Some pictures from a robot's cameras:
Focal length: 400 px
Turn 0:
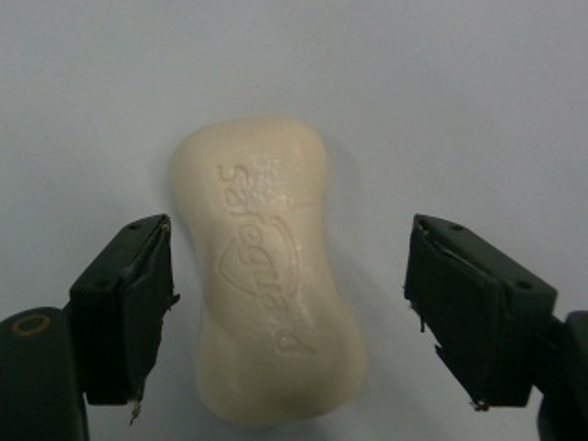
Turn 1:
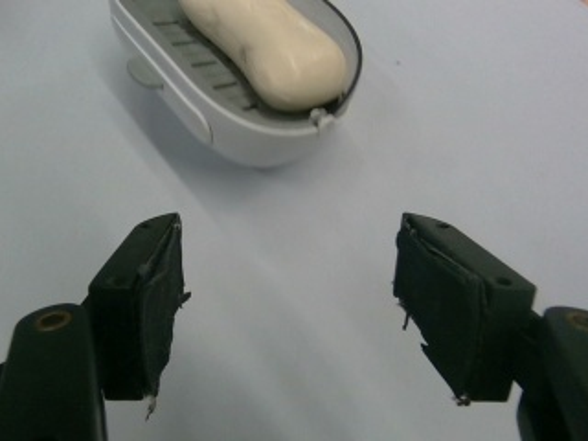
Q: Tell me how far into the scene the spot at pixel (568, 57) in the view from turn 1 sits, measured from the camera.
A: 25.9 cm.
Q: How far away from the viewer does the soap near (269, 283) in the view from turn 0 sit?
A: 11.1 cm.
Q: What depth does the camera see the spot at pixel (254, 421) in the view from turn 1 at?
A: 17.2 cm.
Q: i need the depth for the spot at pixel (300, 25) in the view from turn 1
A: 17.3 cm.
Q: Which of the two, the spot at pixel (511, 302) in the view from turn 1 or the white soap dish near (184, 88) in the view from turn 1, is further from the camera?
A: The white soap dish near (184, 88) in the view from turn 1.
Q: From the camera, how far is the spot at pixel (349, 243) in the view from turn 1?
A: 20.4 cm.
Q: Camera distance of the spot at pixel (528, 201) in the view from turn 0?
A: 15.5 cm.
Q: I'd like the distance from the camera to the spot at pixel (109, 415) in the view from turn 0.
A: 13.3 cm.
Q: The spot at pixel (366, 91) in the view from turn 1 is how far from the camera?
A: 23.7 cm.
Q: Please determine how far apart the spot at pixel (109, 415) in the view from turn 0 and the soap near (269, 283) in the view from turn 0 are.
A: 8.0 cm.
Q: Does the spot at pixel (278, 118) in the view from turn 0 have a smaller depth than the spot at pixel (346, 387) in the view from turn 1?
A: Yep.
